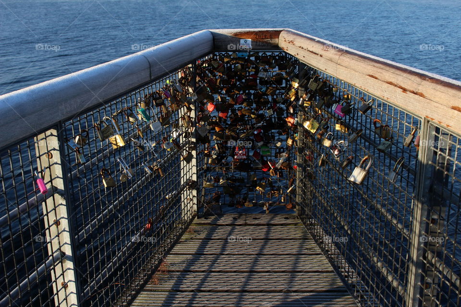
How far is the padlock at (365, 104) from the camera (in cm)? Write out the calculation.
Edge pixels: (358, 110), (373, 99)
Physical span ≈ 13.8 cm
Span in pixels = sqrt((373 - 358)^2 + (110 - 99)^2) = 19 px
Focal length ≈ 470 px
Distance = focal length * physical span / span in pixels = 470 * 13.8 / 19 = 341.4 cm
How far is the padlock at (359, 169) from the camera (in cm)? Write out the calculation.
Edge pixels: (371, 155), (353, 182)
Physical span ≈ 22.4 cm
Span in pixels = sqrt((371 - 353)^2 + (182 - 155)^2) = 32 px
Distance = focal length * physical span / span in pixels = 470 * 22.4 / 32 = 329.0 cm
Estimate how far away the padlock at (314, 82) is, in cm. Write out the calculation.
Edge pixels: (317, 74), (311, 90)
Physical span ≈ 16.6 cm
Span in pixels = sqrt((317 - 311)^2 + (90 - 74)^2) = 17 px
Distance = focal length * physical span / span in pixels = 470 * 16.6 / 17 = 458.9 cm
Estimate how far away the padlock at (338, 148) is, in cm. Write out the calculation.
Edge pixels: (337, 141), (337, 158)
Physical span ≈ 14.9 cm
Span in pixels = 158 - 141 = 17 px
Distance = focal length * physical span / span in pixels = 470 * 14.9 / 17 = 411.9 cm
